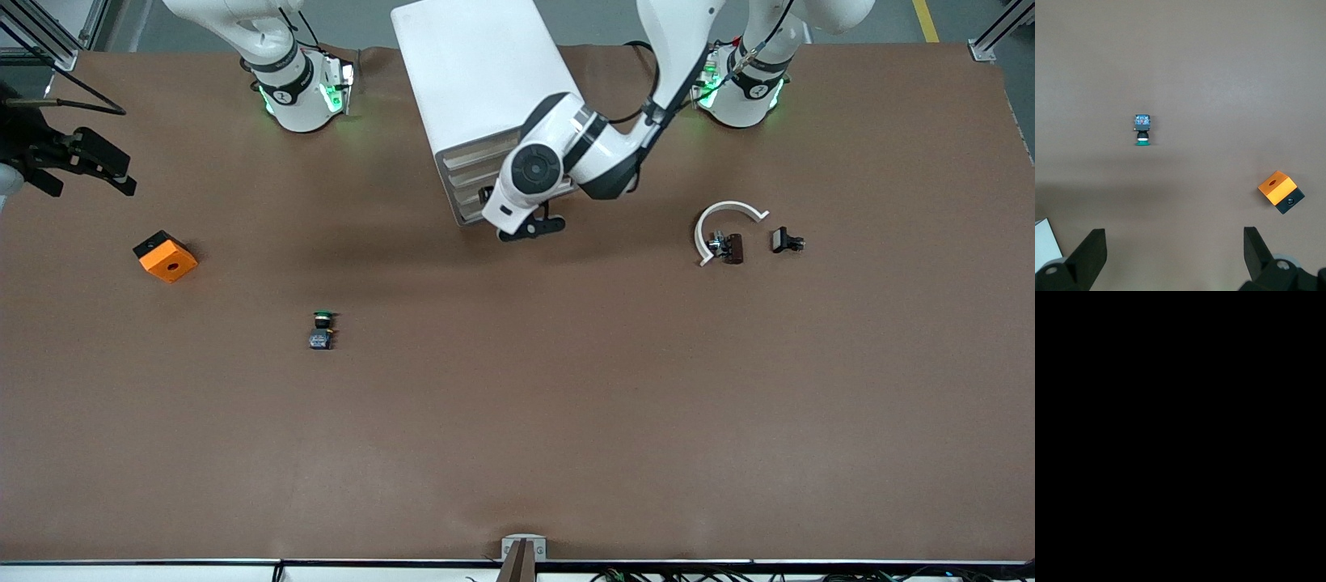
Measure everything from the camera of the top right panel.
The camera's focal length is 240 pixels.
* **the orange block at (1281, 192) z distance from camera (meters):** 0.553
* **camera range to the point at (1129, 267) (meters):** 0.678
* **camera depth of the point at (1253, 106) (meters):** 0.607
* **point-to-point distance the orange block at (1281, 192)–the point at (1113, 275) (meters):** 0.527
